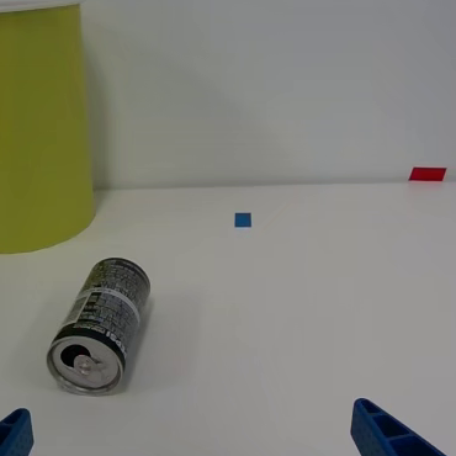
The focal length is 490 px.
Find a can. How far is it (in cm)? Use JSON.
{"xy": [93, 346], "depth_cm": 31.8}
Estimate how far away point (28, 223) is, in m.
0.506
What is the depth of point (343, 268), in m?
0.468
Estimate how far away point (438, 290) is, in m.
0.430
